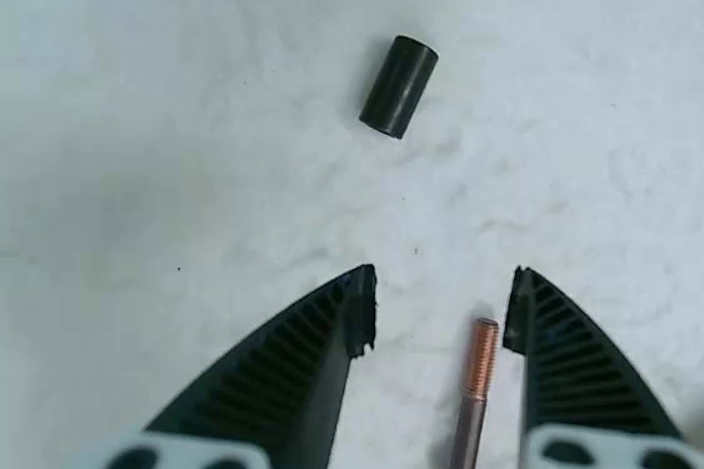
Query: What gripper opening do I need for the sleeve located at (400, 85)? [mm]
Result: ~17 mm.
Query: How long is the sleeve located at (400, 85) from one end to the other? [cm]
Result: ~3.4 cm.
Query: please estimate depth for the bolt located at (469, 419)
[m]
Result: ~0.218 m.
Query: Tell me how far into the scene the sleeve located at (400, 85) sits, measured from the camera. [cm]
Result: ~19.9 cm.
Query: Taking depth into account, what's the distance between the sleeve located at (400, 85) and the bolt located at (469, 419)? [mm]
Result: ~129 mm.
